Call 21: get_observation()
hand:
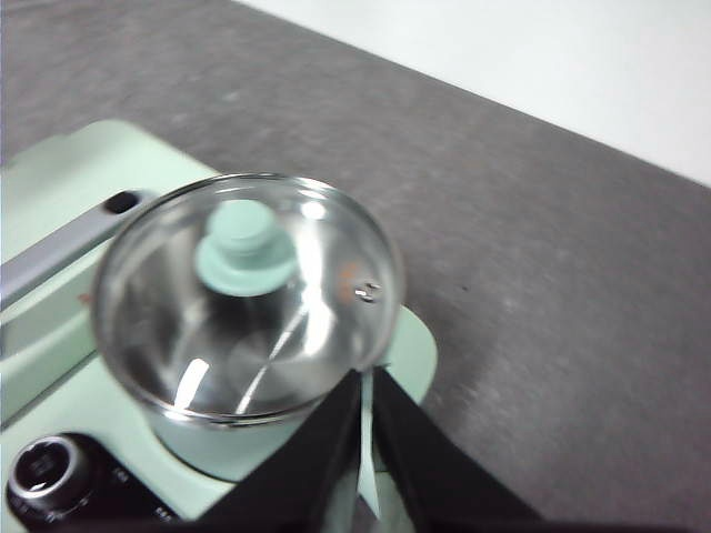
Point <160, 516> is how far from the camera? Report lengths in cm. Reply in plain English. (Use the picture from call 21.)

I'd say 26.8 centimetres.

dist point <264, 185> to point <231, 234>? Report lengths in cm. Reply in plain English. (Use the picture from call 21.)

roughly 9.0 centimetres

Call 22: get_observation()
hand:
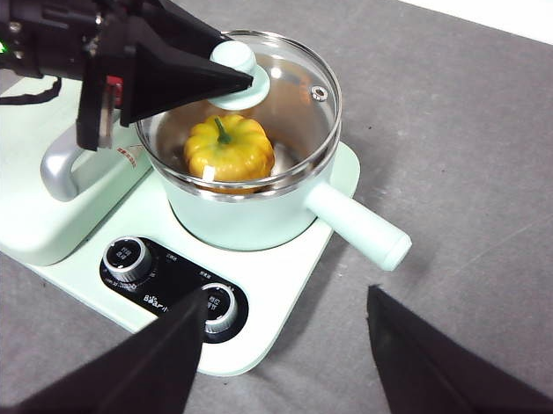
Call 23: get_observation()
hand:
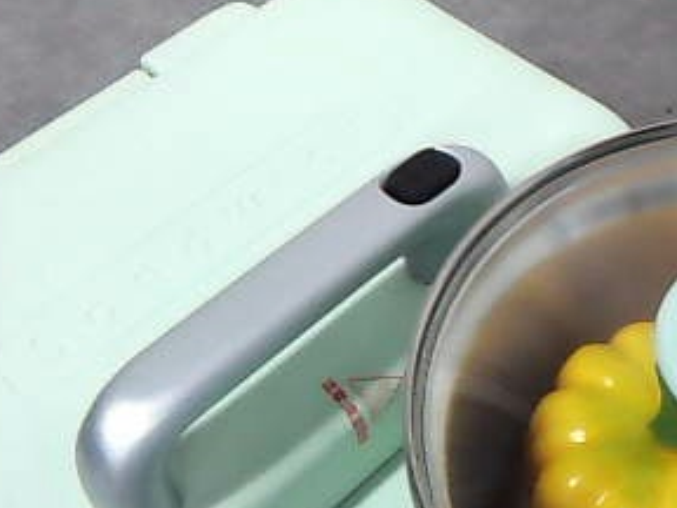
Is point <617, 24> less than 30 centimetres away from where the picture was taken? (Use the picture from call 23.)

no

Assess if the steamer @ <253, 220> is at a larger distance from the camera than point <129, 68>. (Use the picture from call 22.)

yes

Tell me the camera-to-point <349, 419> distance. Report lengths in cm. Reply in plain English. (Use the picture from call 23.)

Point <349, 419> sits about 30.0 centimetres away.

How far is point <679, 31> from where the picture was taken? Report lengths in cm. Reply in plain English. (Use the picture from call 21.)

Maybe 48.8 centimetres.

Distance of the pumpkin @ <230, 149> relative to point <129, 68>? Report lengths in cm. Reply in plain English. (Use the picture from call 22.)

It comes to 13.5 centimetres.

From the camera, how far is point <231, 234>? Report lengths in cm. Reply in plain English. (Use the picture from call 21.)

It's about 22.5 centimetres away.

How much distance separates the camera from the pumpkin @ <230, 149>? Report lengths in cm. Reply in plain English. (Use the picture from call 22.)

I'd say 34.6 centimetres.

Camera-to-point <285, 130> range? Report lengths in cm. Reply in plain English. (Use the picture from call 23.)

I'd estimate 37.2 centimetres.

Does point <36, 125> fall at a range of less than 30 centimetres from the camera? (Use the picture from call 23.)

no

